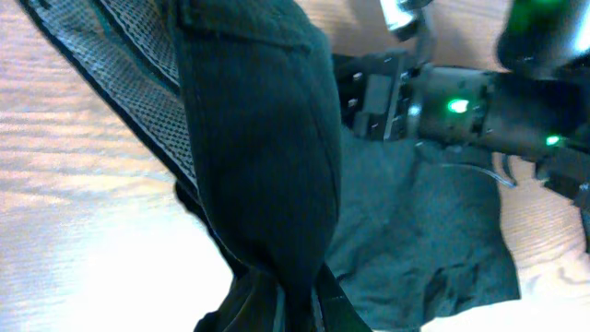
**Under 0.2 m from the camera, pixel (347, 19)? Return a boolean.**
false

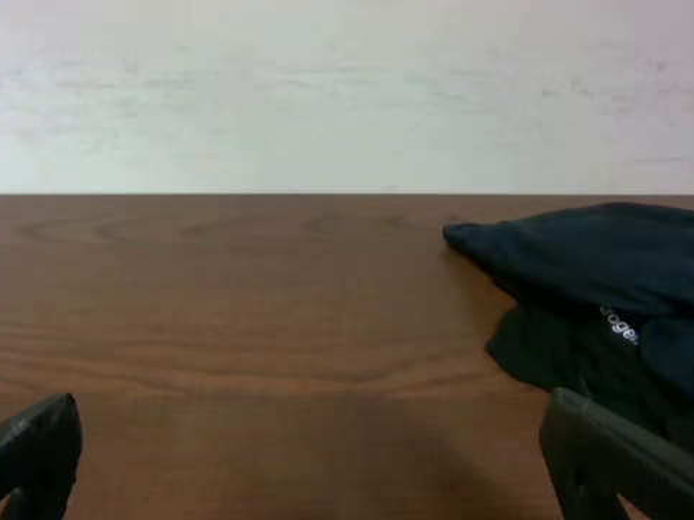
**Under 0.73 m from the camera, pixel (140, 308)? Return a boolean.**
true

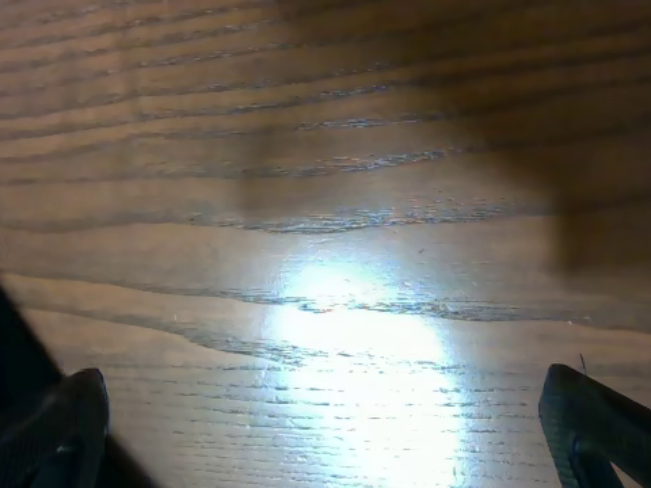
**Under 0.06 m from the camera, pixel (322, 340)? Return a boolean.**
false

